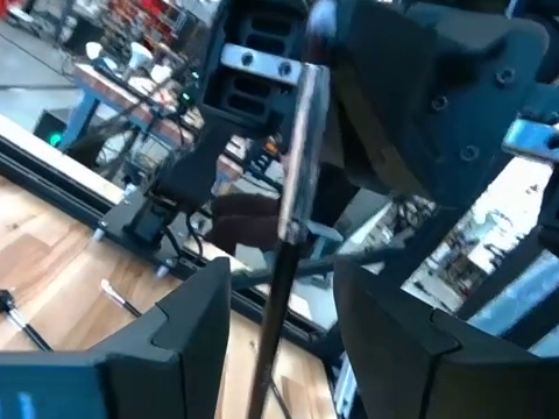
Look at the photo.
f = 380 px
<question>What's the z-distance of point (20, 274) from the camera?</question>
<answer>About 387mm.</answer>
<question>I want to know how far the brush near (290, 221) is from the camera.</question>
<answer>About 91mm.</answer>
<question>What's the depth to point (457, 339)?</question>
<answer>About 65mm.</answer>
